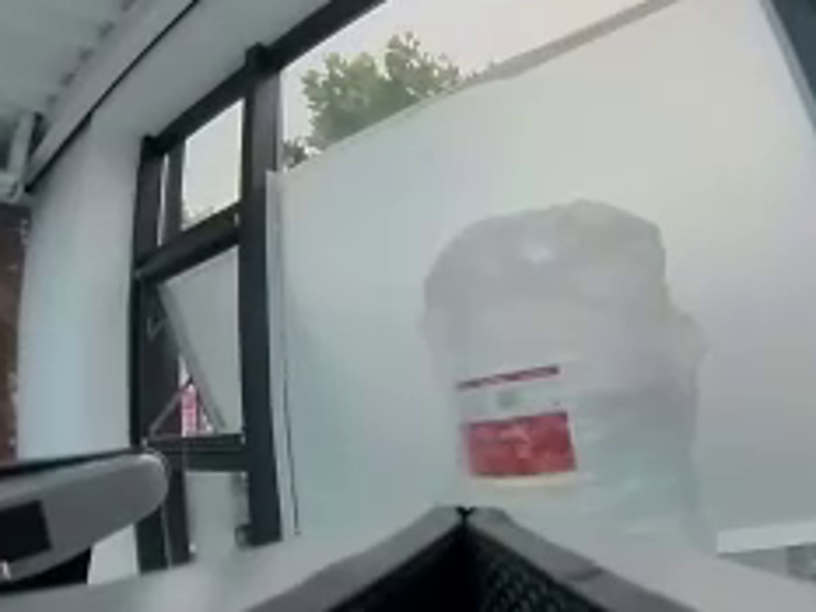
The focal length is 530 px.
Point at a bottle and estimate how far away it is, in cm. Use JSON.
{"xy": [565, 358], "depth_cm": 47.3}
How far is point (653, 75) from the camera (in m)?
1.151
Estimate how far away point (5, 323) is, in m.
2.309
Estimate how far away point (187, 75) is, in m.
2.025
